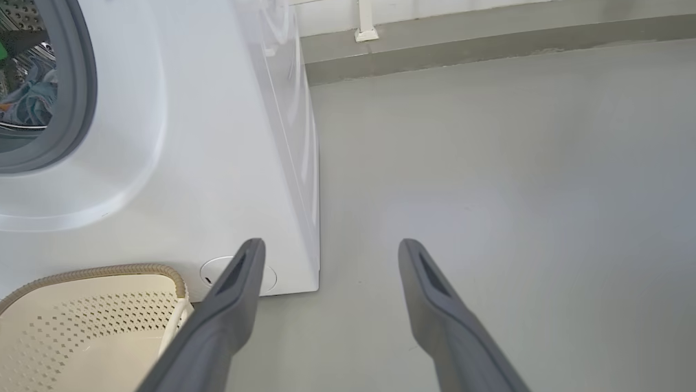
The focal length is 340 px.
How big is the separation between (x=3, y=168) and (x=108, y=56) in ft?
0.679

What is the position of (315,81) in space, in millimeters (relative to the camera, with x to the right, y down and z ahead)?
(-92, -328, 962)

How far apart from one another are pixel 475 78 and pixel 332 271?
2.200 ft

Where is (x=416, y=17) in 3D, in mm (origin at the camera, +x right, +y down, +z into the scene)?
(213, -553, 1054)

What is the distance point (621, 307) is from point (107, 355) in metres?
0.723

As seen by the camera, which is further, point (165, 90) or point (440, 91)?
point (440, 91)

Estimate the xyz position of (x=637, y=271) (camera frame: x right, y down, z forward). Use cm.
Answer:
(40.2, 10.5, 48.7)

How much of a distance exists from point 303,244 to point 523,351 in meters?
0.303

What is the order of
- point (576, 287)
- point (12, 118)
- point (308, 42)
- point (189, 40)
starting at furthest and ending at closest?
point (308, 42)
point (576, 287)
point (12, 118)
point (189, 40)

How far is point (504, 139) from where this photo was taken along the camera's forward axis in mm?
715

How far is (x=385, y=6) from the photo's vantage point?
1.017 metres

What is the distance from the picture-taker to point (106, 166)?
0.329 m

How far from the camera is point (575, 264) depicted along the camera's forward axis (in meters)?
0.505

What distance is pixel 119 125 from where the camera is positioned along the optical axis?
11.74 inches

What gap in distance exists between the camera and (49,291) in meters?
0.419

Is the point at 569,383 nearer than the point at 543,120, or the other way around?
the point at 569,383

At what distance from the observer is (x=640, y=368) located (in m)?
0.404

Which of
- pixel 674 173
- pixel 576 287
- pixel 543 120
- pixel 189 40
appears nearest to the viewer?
pixel 189 40

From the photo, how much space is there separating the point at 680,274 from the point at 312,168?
0.545 metres

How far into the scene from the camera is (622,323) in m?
0.442

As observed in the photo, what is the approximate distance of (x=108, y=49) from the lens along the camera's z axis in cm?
25.1

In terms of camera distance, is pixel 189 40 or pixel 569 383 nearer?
pixel 189 40

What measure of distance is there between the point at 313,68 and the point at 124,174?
703 millimetres
